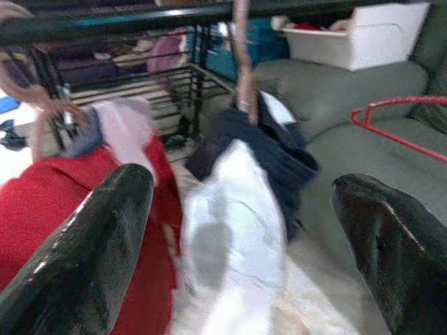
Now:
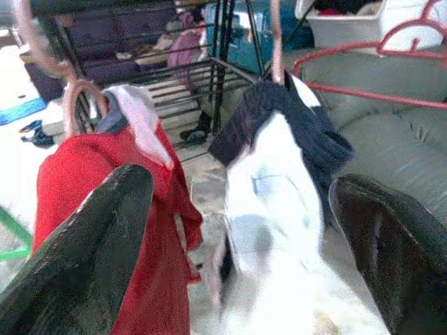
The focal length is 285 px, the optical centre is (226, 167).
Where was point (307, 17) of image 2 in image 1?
[283, 30]
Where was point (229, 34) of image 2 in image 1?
[208, 41]
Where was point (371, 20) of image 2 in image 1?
[342, 36]
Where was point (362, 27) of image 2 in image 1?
[333, 42]
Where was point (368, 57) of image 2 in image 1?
[340, 70]
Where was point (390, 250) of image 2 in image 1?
on the gripper
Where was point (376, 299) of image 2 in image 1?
on the gripper
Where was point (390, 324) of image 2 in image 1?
on the gripper
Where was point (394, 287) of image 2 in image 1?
on the gripper
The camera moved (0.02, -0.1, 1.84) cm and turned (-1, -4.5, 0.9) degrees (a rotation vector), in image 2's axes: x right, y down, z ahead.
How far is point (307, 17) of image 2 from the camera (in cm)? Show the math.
In image 1: (283, 30)
Lens distortion: small
Without the rotation = (283, 30) rotated by (1, 4.5, -0.9) degrees = (305, 20)
Disparity in y = 20 − 17 = 3 px, too small to triangulate
Estimated depth ≈ 97.0 cm
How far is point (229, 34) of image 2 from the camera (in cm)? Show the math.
In image 1: (208, 41)
Lens distortion: small
Without the rotation = (208, 41) rotated by (1, 4.5, -0.9) degrees = (228, 35)
Disparity in x = 228 − 229 = -1 px, too small to triangulate
Estimated depth ≈ 106.2 cm
